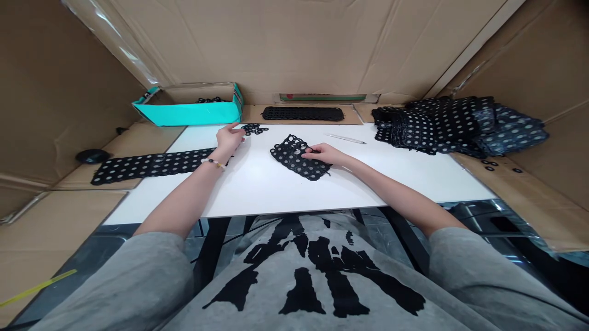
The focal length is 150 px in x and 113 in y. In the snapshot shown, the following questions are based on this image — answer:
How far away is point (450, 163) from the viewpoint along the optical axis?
17.45 inches

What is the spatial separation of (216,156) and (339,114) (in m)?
0.492

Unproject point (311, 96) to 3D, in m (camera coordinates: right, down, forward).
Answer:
(0.051, -0.404, 0.672)

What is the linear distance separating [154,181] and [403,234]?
2.158 feet

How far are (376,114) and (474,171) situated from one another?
1.294 feet

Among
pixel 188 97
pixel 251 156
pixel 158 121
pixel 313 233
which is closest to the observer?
pixel 313 233

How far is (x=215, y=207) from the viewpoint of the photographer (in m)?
0.324

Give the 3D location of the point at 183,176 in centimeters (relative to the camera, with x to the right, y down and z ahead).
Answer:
(-29.9, 4.4, 38.1)

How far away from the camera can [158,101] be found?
0.541 meters

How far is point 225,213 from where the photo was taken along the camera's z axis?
318 millimetres

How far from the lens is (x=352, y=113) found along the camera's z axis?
2.025 ft

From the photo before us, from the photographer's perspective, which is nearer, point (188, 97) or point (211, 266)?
point (211, 266)

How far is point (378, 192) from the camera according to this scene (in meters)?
0.337

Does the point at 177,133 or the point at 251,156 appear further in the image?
the point at 177,133

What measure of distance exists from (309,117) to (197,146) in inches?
16.03

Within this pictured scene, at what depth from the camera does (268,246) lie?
11.93 inches

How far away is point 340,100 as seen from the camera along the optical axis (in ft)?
2.339

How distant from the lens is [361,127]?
1.853 ft

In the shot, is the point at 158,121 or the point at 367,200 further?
the point at 158,121

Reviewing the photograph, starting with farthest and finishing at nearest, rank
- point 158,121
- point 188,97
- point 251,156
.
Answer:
1. point 188,97
2. point 158,121
3. point 251,156

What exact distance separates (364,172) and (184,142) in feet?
1.777

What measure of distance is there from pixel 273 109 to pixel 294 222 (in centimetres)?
54.2

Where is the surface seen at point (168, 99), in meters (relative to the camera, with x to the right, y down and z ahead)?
(-0.503, -0.327, 0.567)
